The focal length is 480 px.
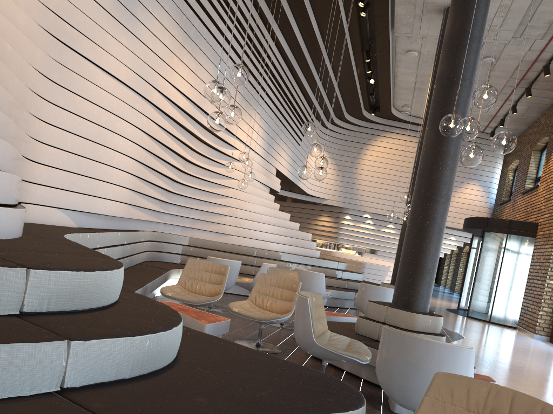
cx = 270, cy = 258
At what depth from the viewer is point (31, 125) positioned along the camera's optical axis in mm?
3858

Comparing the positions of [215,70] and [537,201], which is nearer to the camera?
[215,70]

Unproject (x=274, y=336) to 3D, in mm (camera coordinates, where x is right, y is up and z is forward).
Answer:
(44, -951, 5781)

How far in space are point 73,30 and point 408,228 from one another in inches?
144

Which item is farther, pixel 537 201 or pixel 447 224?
pixel 447 224

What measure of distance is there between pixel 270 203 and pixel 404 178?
312 inches

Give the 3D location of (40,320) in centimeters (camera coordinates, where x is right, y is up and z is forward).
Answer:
(-81, -22, 168)

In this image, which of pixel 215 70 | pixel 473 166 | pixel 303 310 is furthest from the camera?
pixel 215 70

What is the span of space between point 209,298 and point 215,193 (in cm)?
443

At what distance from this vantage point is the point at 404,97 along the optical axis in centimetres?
1460

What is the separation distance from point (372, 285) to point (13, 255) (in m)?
5.69

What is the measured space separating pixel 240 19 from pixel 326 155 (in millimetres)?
9023

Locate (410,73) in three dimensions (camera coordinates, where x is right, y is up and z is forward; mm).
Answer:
(3703, 4926, 12666)

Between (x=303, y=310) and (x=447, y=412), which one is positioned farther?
(x=303, y=310)

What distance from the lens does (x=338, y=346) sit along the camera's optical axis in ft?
13.3

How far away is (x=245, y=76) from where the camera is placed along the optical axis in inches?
150

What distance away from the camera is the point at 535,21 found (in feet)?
29.7

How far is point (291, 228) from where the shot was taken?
10.9 meters

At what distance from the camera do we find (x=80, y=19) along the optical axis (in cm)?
432

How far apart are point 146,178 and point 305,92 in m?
7.94

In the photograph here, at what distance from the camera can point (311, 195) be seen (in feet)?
54.6

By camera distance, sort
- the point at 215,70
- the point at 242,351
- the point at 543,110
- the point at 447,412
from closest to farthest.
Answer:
1. the point at 447,412
2. the point at 242,351
3. the point at 215,70
4. the point at 543,110

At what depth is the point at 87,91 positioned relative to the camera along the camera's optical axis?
15.1ft
